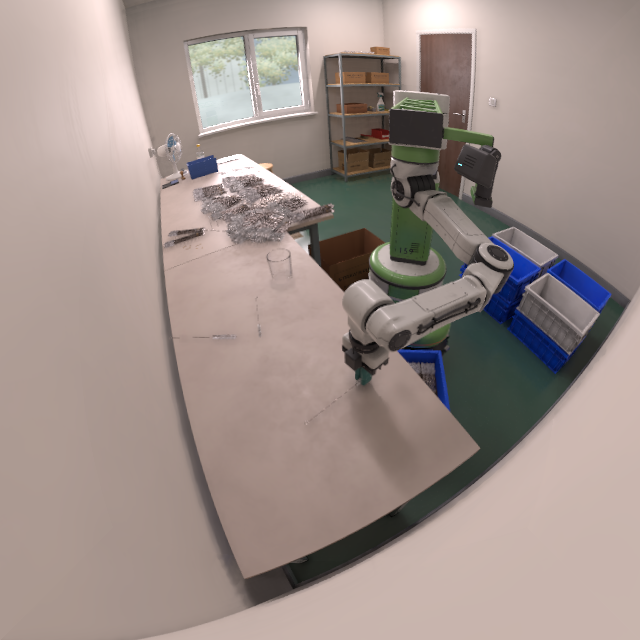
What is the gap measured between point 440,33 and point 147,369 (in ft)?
13.109

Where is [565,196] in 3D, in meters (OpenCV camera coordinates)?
(2.209, -1.111, 1.978)

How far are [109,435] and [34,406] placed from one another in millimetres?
147

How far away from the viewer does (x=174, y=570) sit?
27.6 cm

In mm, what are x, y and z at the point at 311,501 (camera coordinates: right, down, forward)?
(-17, 353, 525)

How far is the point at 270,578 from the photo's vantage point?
653 millimetres

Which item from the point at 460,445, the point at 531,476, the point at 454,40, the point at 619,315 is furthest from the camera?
the point at 454,40

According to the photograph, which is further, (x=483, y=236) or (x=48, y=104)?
(x=483, y=236)

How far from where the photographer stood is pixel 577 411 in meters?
0.125

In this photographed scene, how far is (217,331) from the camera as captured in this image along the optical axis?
0.878 m

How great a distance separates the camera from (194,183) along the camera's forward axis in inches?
79.55

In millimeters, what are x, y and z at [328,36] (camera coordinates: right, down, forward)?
(104, -3457, 2608)

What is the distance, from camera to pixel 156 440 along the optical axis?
475mm

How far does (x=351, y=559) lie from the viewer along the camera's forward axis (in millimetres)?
882

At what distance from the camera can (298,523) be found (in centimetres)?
49.4

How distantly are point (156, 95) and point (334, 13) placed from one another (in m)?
2.345

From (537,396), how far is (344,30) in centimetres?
431.4

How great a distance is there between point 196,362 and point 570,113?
314.7cm

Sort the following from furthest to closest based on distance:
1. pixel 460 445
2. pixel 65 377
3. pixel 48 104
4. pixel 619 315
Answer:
pixel 619 315
pixel 460 445
pixel 48 104
pixel 65 377

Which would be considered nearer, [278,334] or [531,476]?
[531,476]

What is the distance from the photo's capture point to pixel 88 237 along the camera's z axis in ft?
1.510

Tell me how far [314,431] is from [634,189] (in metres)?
2.851

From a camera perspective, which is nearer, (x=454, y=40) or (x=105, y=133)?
(x=105, y=133)
